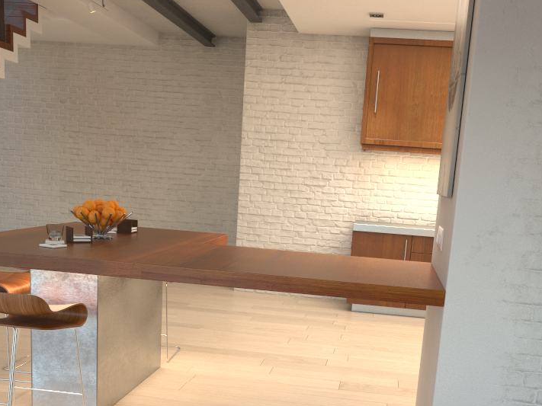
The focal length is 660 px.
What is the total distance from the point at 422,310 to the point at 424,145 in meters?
1.66

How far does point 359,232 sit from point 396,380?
95.8 inches

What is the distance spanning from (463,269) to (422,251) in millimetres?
3882

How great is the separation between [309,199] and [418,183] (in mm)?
1181

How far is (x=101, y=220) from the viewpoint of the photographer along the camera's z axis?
153 inches

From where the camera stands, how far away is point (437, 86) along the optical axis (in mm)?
6727

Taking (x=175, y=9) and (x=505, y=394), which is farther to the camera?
(x=175, y=9)

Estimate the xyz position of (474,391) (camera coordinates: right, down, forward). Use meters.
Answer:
(0.90, 0.82, 2.81)

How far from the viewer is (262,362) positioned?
4752 millimetres

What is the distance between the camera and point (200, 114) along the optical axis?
919 centimetres

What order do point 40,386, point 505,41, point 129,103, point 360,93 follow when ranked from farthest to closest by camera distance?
1. point 129,103
2. point 360,93
3. point 40,386
4. point 505,41

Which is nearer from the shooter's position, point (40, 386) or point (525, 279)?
point (525, 279)

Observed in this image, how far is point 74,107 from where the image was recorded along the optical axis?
948 cm

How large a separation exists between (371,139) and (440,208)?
10.9 feet

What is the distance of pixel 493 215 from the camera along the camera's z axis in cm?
278

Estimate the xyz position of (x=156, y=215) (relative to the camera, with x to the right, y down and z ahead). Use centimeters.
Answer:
(-157, 19, 934)

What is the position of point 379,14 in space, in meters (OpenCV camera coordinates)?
(0.97, -1.65, 6.21)

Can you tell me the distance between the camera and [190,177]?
924 centimetres

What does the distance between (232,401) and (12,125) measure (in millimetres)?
7028

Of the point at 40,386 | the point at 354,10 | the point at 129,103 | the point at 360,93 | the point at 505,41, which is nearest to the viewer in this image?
the point at 505,41

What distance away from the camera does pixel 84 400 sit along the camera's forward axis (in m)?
3.32

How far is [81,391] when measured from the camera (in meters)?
3.49

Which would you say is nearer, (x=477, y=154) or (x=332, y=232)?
(x=477, y=154)
